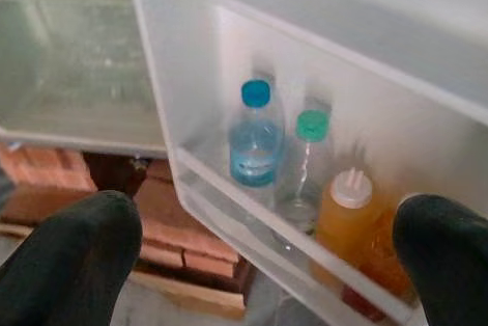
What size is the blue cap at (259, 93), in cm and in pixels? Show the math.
Actual size ≈ 2.8 cm
Edges: (241, 93), (269, 93)
Apparent size = 269 - 241 = 28 px
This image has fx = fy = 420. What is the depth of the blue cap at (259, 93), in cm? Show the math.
Distance = focal length × actual size / apparent size = 420 × 2.8 / 28 = 42.0 cm
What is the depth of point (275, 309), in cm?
82.2
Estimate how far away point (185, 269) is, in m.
0.804
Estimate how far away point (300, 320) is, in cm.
81.0
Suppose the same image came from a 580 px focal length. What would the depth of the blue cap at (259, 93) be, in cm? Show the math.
Distance = focal length × actual size / apparent size = 580 × 2.8 / 28 = 58.0 cm
